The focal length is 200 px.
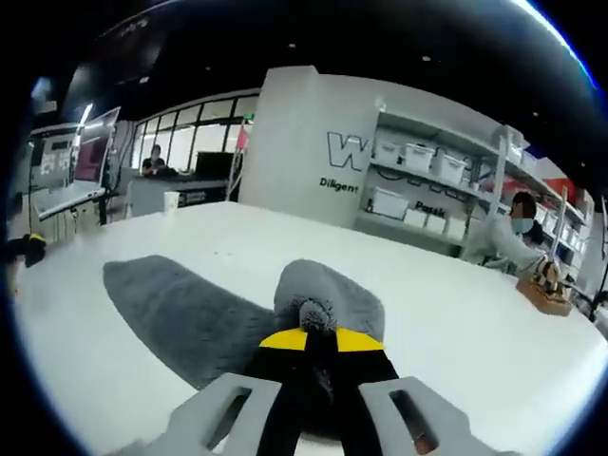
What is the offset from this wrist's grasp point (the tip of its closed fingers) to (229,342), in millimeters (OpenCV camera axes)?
(-116, 74, 80)

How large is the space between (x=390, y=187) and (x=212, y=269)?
2.419 m

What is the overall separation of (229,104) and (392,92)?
3086 mm

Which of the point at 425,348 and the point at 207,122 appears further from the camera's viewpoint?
the point at 207,122

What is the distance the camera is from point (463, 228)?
1891 mm

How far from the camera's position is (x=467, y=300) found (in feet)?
1.397

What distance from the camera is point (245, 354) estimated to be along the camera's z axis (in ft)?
0.645

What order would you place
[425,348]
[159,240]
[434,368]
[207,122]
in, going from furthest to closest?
1. [207,122]
2. [159,240]
3. [425,348]
4. [434,368]

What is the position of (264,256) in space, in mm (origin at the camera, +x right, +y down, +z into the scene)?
(-125, 50, 494)

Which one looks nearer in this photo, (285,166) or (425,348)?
(425,348)

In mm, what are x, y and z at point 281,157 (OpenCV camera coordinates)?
(-454, -1106, 2607)

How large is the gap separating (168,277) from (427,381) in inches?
17.49

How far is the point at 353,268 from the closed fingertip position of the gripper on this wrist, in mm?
411

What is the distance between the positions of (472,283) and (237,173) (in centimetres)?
284.0

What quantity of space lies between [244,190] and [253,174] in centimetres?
27.8

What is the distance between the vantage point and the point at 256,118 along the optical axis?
2.492 m

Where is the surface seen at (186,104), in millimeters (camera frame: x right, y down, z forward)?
(-3101, -3232, 3331)

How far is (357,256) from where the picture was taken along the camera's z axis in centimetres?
62.8

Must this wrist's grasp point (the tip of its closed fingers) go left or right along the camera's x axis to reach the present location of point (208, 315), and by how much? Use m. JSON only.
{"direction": "left", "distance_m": 0.160}

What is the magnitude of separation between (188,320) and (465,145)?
2.710 metres

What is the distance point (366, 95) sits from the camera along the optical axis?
85.38 inches

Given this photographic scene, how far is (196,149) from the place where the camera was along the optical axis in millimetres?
3552

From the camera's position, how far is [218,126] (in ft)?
10.917

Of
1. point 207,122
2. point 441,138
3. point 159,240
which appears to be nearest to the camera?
point 159,240

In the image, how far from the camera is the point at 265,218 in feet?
2.876

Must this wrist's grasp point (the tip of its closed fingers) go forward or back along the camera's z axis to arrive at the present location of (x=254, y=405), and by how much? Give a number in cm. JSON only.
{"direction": "back", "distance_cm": 8.2}

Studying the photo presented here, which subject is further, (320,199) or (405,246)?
(320,199)
